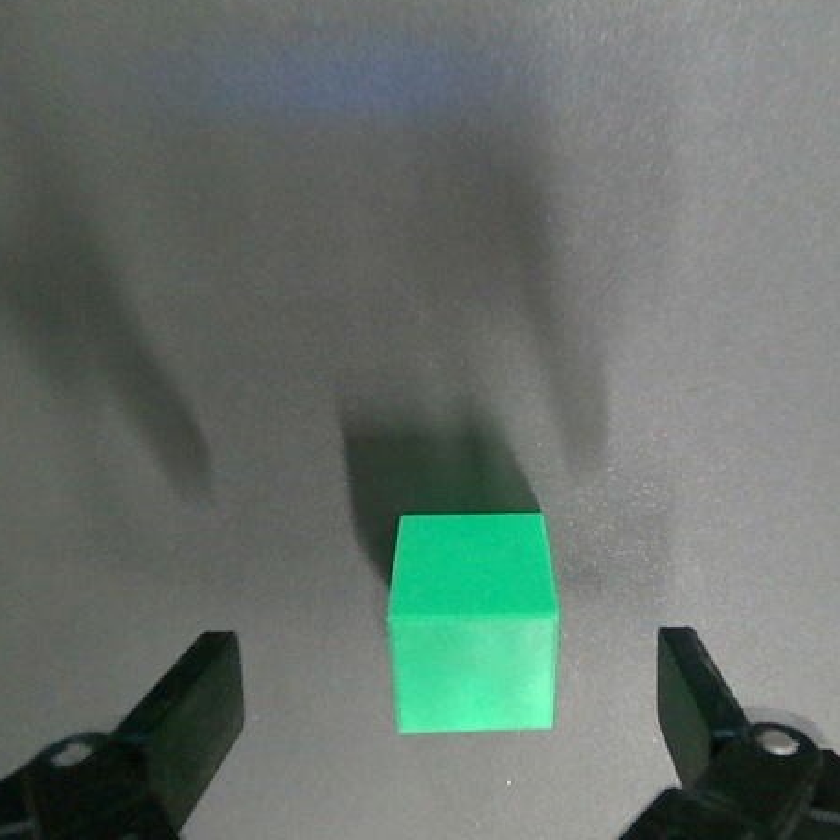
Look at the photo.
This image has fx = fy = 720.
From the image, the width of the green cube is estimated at 1.4 inches.
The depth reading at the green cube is 5.6 inches.
